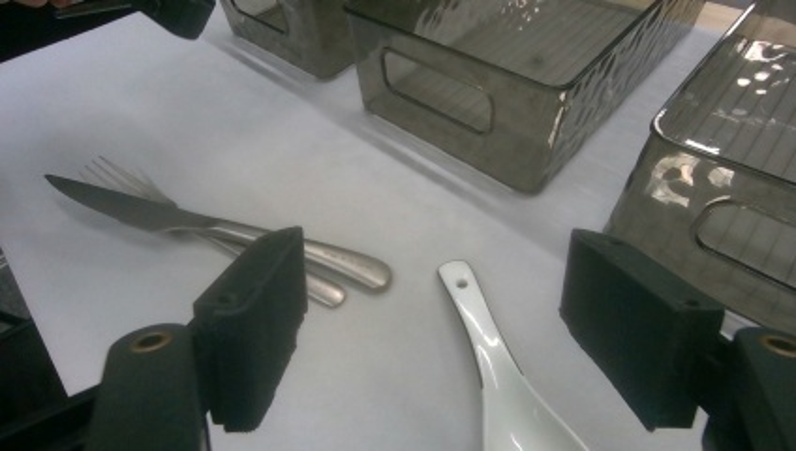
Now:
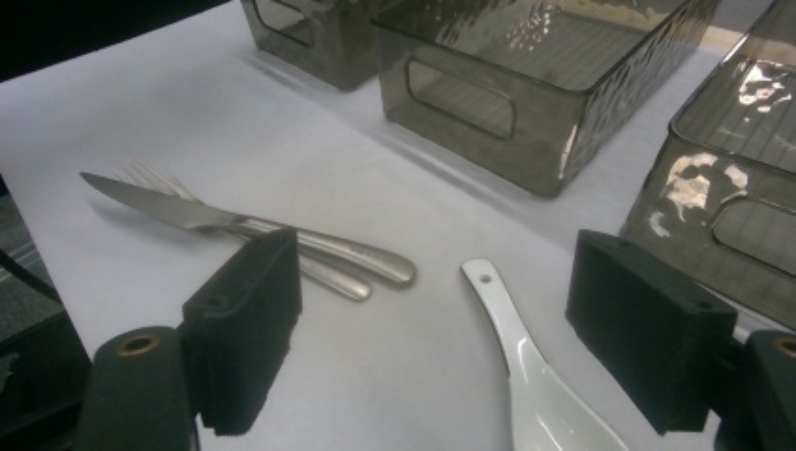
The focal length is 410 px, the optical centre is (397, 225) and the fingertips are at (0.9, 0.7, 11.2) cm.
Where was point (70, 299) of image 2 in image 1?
[38, 308]
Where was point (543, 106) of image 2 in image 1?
[522, 100]
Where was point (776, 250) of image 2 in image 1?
[761, 254]
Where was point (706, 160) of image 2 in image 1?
[689, 162]
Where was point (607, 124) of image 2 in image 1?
[592, 116]
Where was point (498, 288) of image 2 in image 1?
[474, 293]
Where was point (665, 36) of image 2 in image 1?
[655, 20]
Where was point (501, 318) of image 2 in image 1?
[476, 326]
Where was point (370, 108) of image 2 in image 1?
[350, 97]
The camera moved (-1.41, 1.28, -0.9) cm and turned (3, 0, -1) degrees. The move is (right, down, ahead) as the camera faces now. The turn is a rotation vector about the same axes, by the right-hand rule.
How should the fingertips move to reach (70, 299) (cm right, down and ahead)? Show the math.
Match in image 1: (38, 308)
Lens distortion: small
Without the rotation = (38, 308) rotated by (-3, 0, 1) degrees = (32, 324)
Shift in x = 32 - 70 = -38 px
Pixels from centre = 32 - 397 = -365 px
Depth = (focal length * move right - pixels from centre * move ahead) / shift = (410 * (-1.41) - (-365) * (-0.9)) / (-38) = (-578.1 - 328.5) / (-38) = -906.6 / (-38) = 23.9 cm
Right of the camera ~ -19.3 cm
Down from the camera ~ 4.4 cm
Offset = (right, down, depth) - fingertips = (-19.3, 4.4, 23.9) - (0.9, 0.7, 11.2) = (-20.2, 3.7, 12.7) cm
Is that point where the fingertips would close? no
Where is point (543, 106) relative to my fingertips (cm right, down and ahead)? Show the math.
Match in image 1: (522, 100)
Lens distortion: small
Without the rotation = (522, 100) rotated by (-3, 0, 1) degrees = (522, 125)
Shift in x = 522 - 543 = -21 px
Pixels from centre = 522 - 397 = 125 px
Depth = (focal length * move right - pixels from centre * move ahead) / shift = (410 * (-1.41) - 125 * (-0.9)) / (-21) = (-578.1 - (-112.5)) / (-21) = -465.6 / (-21) = 22.2 cm
Right of the camera = (x - centre x) * depth / focal length = (543 - 397) * 22.2 / 410 = 7.9 cm
Down from the camera = (y - centre y) * depth / focal length = (106 - 225) * 22.2 / 410 = -6.4 cm
Offset = (right, down, depth) - fingertips = (7.9, -6.4, 22.2) - (0.9, 0.7, 11.2) = (7.0, -7.1, 11.0) cm
Is that point where the fingertips would close? no
